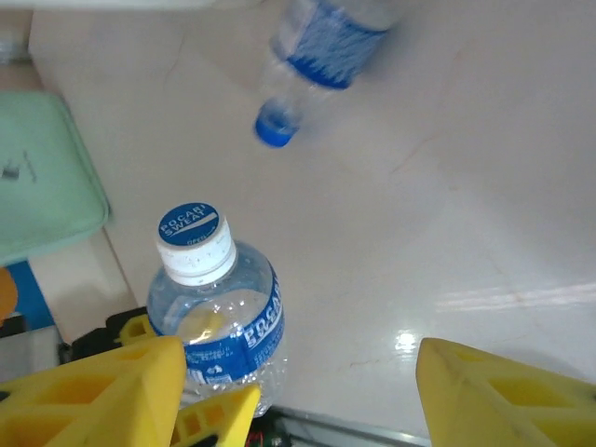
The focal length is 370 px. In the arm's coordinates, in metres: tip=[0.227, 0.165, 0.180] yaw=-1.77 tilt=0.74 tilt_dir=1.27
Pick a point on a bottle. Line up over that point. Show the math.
Bottle: pixel (214, 292)
Spot straight below the gripper: (499, 198)
Error right in the image ≈ -0.068 m
Error up in the image ≈ -0.022 m
Image right, in the arm's axes = (cos(yaw), sin(yaw)) = (cos(-1.77), sin(-1.77)) = (-0.198, -0.980)
Image up, in the arm's axes = (-sin(yaw), cos(yaw)) = (0.980, -0.198)
Move = error right · image right + error up · image up = -0.068 · (-0.198, -0.980) + (-0.022) · (0.980, -0.198) = (-0.008, 0.071) m
New position = tip + move = (0.227, 0.165) + (-0.008, 0.071) = (0.219, 0.236) m
Length of the move = √((-0.008)² + 0.071²) = 0.071 m
Lined up to begin with (within 0.02 m)? 0.071 ≥ 0.02, so no
